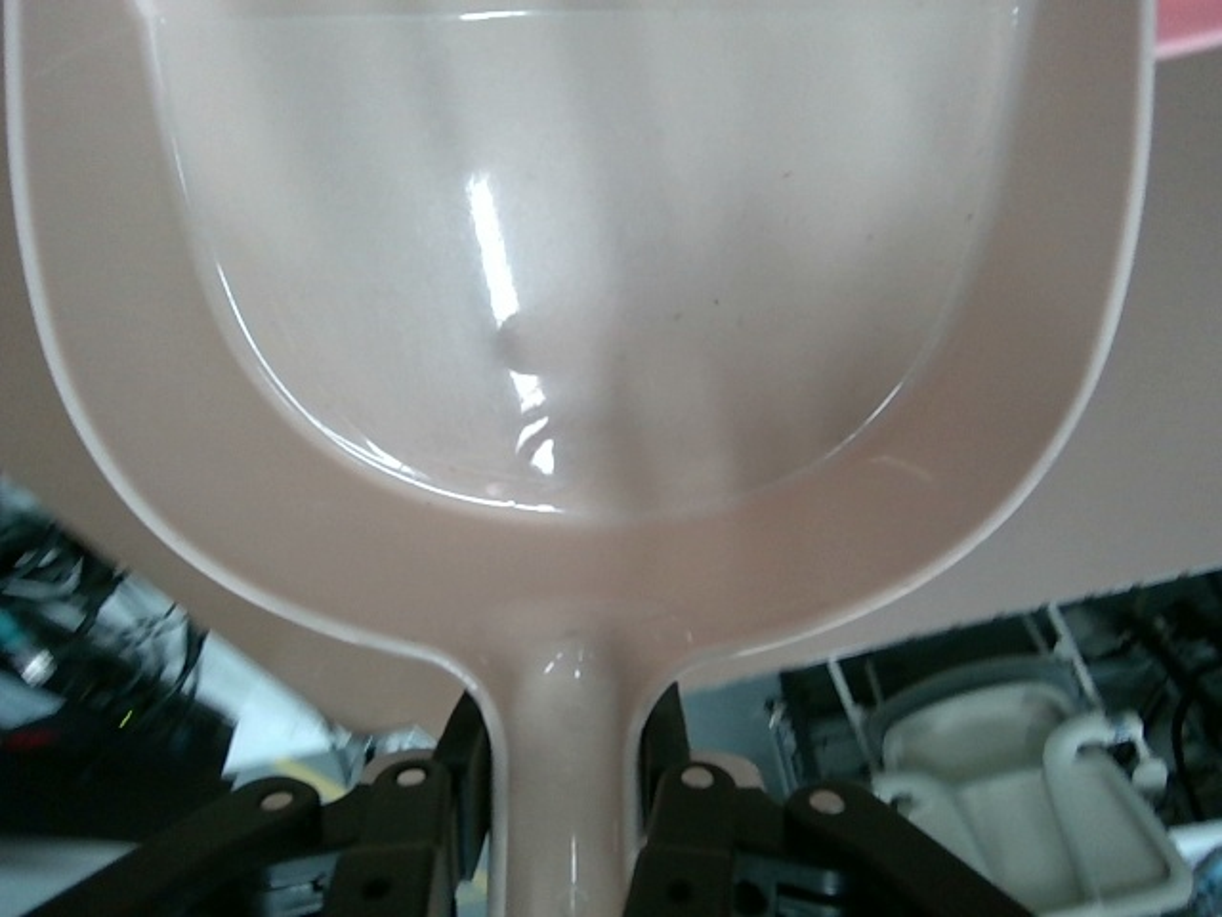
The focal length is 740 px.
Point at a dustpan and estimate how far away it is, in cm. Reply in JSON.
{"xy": [575, 289], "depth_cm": 21.4}
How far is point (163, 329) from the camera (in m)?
0.180
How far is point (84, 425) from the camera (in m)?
0.147
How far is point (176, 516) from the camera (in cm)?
15.2
